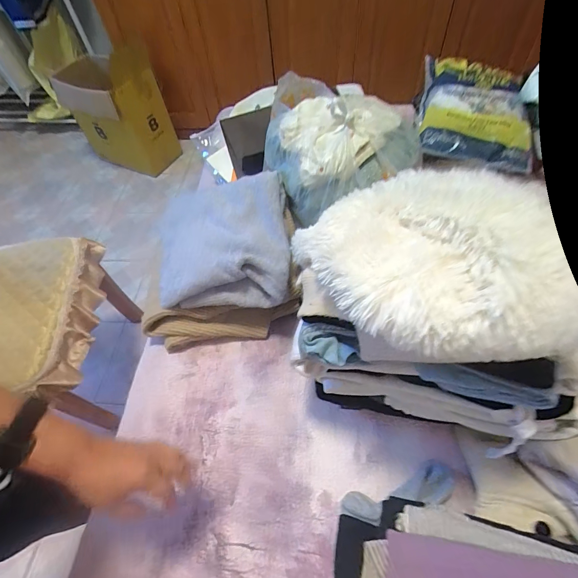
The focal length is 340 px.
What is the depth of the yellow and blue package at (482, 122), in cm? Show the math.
Edges: (476, 62), (476, 165)
Physical span ~ 26.1 cm
Span in the image = 165 - 62 = 103 px
Distance = focal length * physical span / span in the image = 340 * 26.1 / 103 = 86.2 cm
